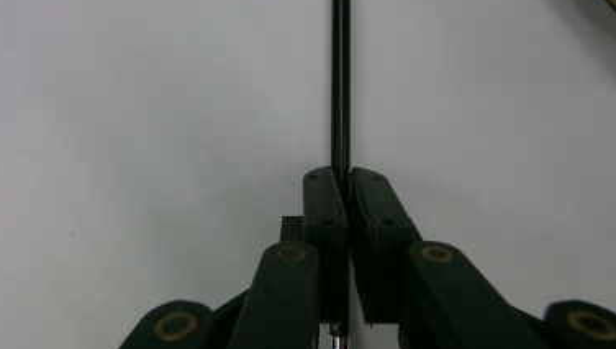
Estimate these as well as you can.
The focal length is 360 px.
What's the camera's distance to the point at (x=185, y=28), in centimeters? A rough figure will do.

12

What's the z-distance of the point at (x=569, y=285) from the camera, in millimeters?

108

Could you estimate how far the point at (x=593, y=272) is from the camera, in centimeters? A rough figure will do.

11

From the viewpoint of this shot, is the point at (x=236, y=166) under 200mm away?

yes

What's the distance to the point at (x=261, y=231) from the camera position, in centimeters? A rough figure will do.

11

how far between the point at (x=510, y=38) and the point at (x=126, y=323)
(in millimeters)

152

